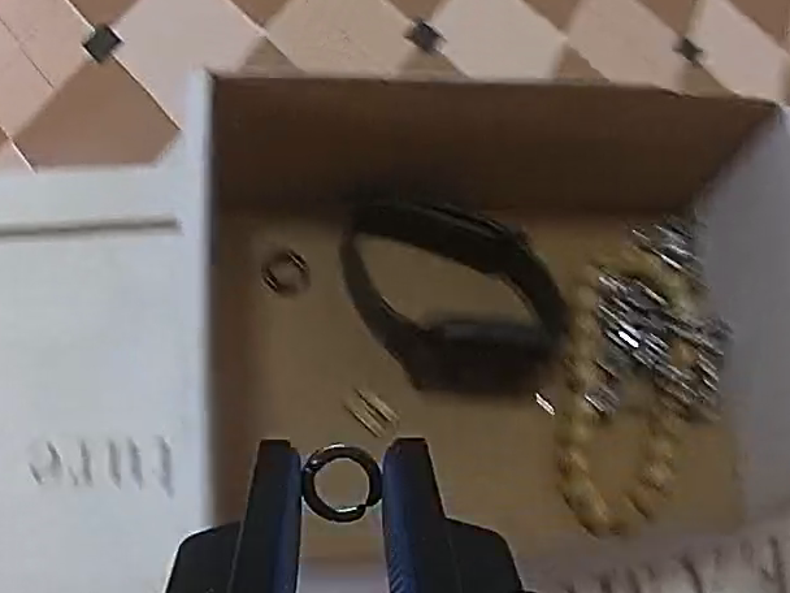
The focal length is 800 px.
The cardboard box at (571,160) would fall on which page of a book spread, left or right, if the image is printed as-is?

Right

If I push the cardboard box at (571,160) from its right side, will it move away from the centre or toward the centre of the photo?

Toward the centre

